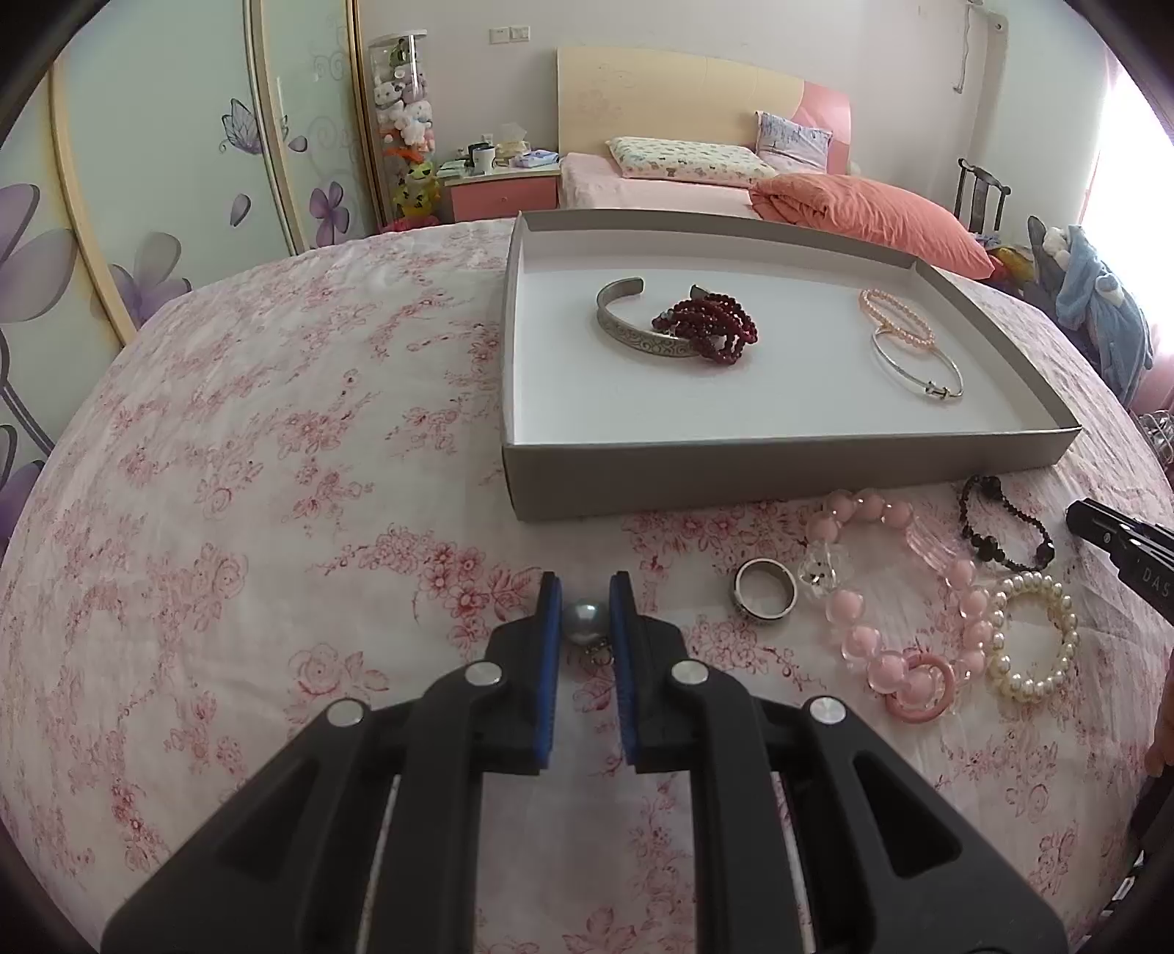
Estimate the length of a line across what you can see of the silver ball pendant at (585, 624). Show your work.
Physical size: about 1.4 cm
Edge pixels: (585, 599), (585, 649)
Size in pixels = 649 - 599 = 50 px
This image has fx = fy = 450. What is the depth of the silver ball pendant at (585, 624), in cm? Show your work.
Distance from the camera = focal length * physical size / size in pixels = 450 * 1.4 / 50 = 12.6 cm
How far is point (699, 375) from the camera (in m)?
0.192
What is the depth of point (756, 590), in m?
0.130
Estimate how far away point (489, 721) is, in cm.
6.9
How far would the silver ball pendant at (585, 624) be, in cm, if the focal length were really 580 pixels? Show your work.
Distance from the camera = focal length * physical size / size in pixels = 580 * 1.4 / 50 = 16.2 cm
